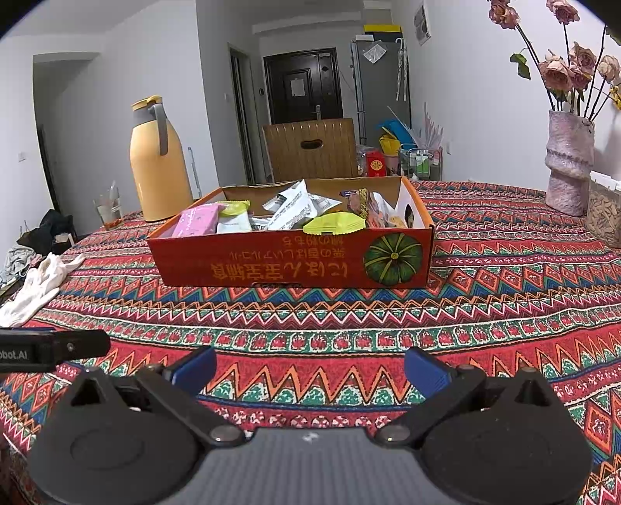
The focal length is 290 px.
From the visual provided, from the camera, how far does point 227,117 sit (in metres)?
2.805

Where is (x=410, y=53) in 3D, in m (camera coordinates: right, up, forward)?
(0.949, 2.168, 2.008)

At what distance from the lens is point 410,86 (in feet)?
7.609

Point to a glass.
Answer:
(109, 208)

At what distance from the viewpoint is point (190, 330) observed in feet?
0.887

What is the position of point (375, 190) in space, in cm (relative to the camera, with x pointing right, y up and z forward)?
(10.6, 15.0, 45.7)

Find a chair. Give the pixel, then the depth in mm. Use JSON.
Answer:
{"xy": [311, 150], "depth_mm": 1150}

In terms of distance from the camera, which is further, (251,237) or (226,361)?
(251,237)

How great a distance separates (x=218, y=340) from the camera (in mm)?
254

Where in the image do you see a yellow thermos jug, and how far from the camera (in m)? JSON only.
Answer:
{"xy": [157, 163], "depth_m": 0.565}

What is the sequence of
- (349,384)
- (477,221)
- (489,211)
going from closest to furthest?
(349,384), (477,221), (489,211)

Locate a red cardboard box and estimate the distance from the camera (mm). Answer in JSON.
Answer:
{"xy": [295, 264], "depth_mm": 296}

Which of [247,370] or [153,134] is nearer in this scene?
[247,370]

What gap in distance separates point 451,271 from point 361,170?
1.700 meters

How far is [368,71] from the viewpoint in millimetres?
2349

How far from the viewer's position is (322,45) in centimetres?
347.3

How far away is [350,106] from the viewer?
4.056 m

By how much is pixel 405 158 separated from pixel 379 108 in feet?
3.631

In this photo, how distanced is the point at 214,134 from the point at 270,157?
1890mm

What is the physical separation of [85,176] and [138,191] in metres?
3.468

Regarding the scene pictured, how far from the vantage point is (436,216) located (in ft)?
1.521
